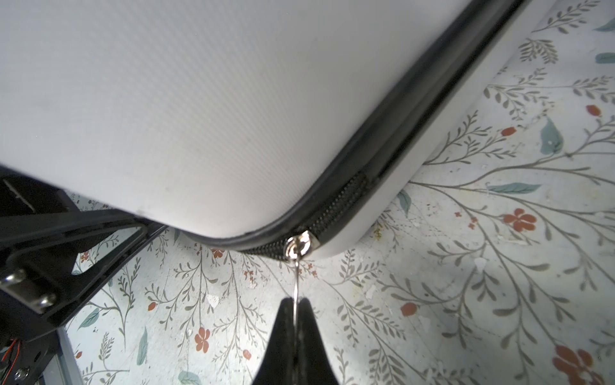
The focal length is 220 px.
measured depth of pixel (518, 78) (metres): 0.183
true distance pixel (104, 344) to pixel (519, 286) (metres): 0.376
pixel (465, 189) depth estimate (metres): 0.165
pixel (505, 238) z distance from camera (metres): 0.145
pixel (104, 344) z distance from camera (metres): 0.234
